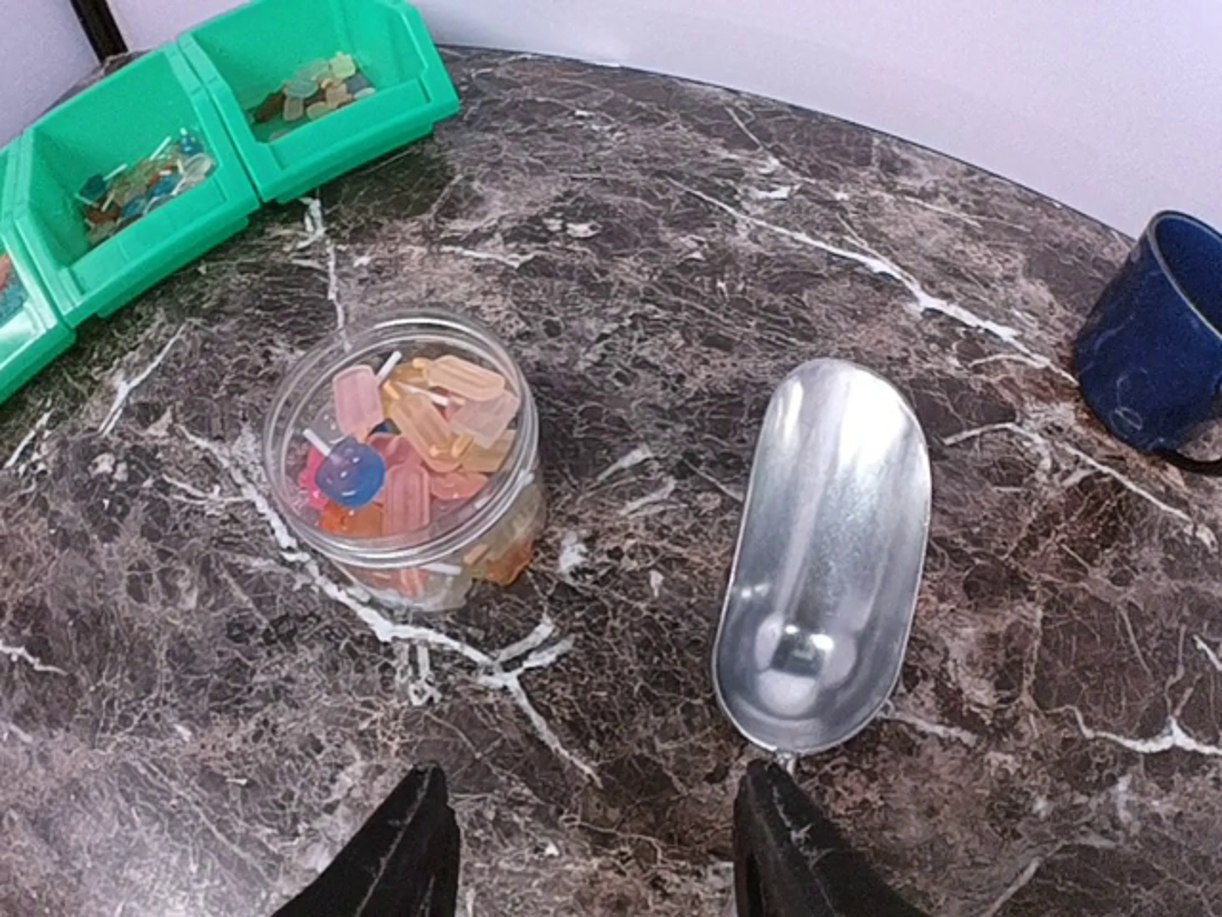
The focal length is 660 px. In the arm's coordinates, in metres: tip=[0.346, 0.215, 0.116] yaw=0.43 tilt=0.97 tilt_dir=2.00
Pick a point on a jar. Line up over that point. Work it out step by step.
Jar: pixel (426, 568)
Where the gripper would land: (596, 797)
Offset right in the picture: about -0.049 m
Offset up in the picture: about 0.063 m
Picture right, in the arm's axes = (cos(yaw), sin(yaw)) = (cos(0.43), sin(0.43)) = (0.909, 0.417)
Picture up, in the arm's axes = (-sin(yaw), cos(yaw)) = (-0.417, 0.909)
Move = offset right * picture right + offset up * picture up = -0.049 * (0.909, 0.417) + 0.063 * (-0.417, 0.909) = (-0.071, 0.037) m
Goal = tip + move = (0.346, 0.215) + (-0.071, 0.037) = (0.275, 0.252) m
Length of the move = sqrt((-0.071)^2 + 0.037^2) = 0.080 m
Lined up before the move (within 0.02 m)? 0.080 >= 0.02, so no
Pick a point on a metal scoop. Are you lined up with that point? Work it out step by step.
Metal scoop: pixel (825, 581)
Where the gripper would land: (596, 797)
Offset right in the picture: about 0.063 m
Offset up in the picture: about 0.054 m
Picture right, in the arm's axes = (cos(yaw), sin(yaw)) = (cos(0.43), sin(0.43)) = (0.909, 0.417)
Picture up, in the arm's axes = (-sin(yaw), cos(yaw)) = (-0.417, 0.909)
Move = offset right * picture right + offset up * picture up = 0.063 * (0.909, 0.417) + 0.054 * (-0.417, 0.909) = (0.035, 0.075) m
Goal = tip + move = (0.346, 0.215) + (0.035, 0.075) = (0.381, 0.290) m
Length of the move = sqrt(0.035^2 + 0.075^2) = 0.083 m
Lined up (within 0.02 m)? 0.083 >= 0.02, so no
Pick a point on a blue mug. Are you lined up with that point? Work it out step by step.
Blue mug: pixel (1148, 352)
Where the gripper would land: (596, 797)
Offset right in the picture: about 0.236 m
Offset up in the picture: about 0.141 m
Picture right, in the arm's axes = (cos(yaw), sin(yaw)) = (cos(0.43), sin(0.43)) = (0.909, 0.417)
Picture up, in the arm's axes = (-sin(yaw), cos(yaw)) = (-0.417, 0.909)
Move = offset right * picture right + offset up * picture up = 0.236 * (0.909, 0.417) + 0.141 * (-0.417, 0.909) = (0.156, 0.227) m
Goal = tip + move = (0.346, 0.215) + (0.156, 0.227) = (0.502, 0.442) m
Length of the move = sqrt(0.156^2 + 0.227^2) = 0.275 m
Lined up (within 0.02 m)? 0.275 >= 0.02, so no
